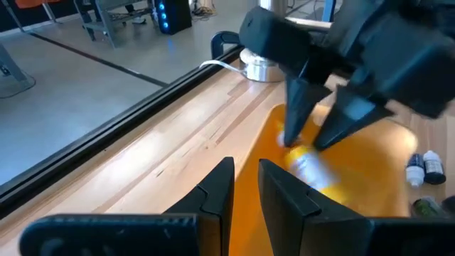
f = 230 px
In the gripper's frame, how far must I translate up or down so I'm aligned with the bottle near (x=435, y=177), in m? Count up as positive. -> -0.084
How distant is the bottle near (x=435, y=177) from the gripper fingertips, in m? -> 0.273
